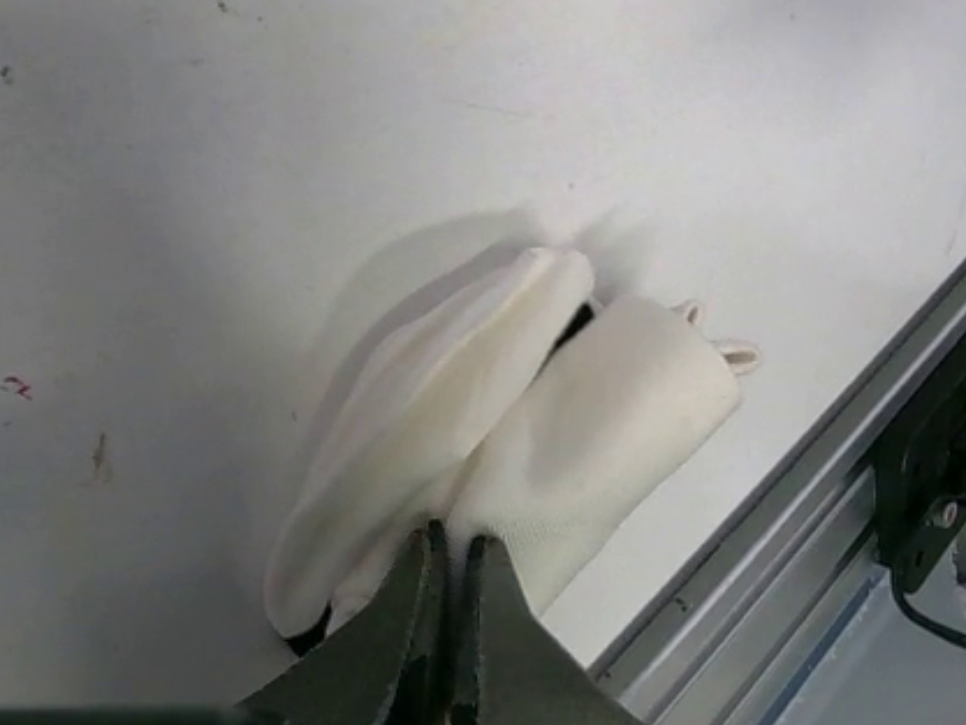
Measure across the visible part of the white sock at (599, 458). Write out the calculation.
Actual span ≈ 2.9 cm
Opposite edges: (526, 389), (642, 499)
Apparent span = √((642 − 526)² + (499 − 389)²) = 160 px
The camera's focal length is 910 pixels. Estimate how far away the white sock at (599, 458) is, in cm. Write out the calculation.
Distance from the camera = focal length × actual span / apparent span = 910 × 2.9 / 160 = 16.5 cm
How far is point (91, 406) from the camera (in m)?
0.12
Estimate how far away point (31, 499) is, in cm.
11.6
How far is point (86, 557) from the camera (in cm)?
12.3
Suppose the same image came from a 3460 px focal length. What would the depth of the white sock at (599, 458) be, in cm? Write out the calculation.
Distance from the camera = focal length × actual span / apparent span = 3460 × 2.9 / 160 = 62.7 cm
